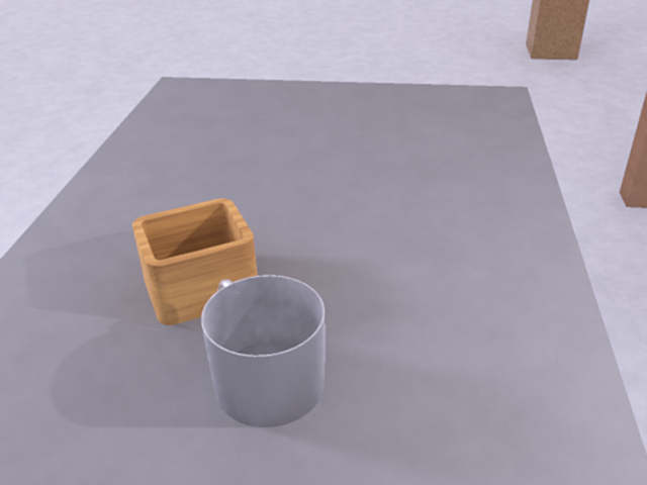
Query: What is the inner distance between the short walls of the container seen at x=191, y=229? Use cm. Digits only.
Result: 9
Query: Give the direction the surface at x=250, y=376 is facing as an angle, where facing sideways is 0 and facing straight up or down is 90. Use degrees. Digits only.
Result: 1
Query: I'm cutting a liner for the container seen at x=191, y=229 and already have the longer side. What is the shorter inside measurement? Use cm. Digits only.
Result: 7
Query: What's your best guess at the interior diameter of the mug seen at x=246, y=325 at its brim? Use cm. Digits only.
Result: 9
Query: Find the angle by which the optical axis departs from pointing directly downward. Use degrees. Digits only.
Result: 55
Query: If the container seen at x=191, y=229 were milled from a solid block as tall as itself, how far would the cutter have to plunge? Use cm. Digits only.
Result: 6
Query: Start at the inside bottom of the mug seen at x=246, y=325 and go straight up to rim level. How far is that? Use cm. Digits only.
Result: 7
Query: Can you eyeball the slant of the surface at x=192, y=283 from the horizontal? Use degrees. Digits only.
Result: 90
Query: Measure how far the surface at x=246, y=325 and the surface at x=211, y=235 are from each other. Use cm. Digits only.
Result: 15
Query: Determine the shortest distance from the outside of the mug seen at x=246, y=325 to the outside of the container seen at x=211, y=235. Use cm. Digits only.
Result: 3
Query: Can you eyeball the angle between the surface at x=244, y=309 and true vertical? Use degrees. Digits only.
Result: 1
